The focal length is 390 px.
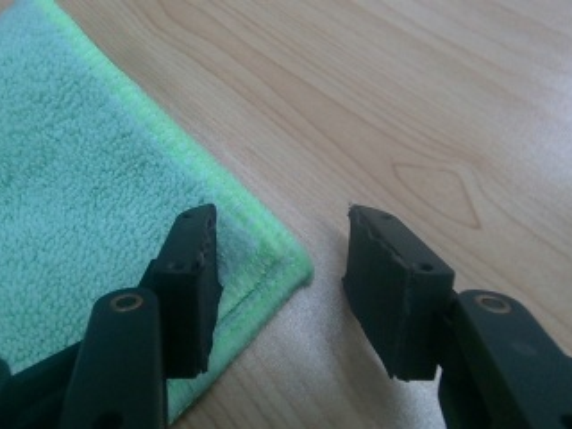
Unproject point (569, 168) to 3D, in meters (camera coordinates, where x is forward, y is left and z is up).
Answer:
(0.132, -0.089, 0.014)

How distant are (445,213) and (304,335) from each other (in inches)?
2.25

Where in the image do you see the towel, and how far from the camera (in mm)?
[6,179], 95 mm

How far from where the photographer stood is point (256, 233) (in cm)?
9.4

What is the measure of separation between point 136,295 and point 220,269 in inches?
1.09

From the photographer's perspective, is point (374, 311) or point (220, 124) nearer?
point (374, 311)

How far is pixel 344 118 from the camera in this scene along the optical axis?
0.445ft

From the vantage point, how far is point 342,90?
14.1cm

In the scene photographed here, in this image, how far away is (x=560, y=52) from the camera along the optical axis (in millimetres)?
152

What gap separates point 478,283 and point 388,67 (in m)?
0.08

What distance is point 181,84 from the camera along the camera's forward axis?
0.14 m

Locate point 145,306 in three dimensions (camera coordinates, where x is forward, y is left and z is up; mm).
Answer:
(62, 23, -15)

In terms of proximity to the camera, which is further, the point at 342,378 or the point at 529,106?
the point at 529,106

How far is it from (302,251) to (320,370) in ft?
0.10

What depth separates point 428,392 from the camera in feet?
0.33

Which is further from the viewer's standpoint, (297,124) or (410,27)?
(410,27)

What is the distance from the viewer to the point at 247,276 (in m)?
0.09

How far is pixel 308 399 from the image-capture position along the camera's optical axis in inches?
3.92
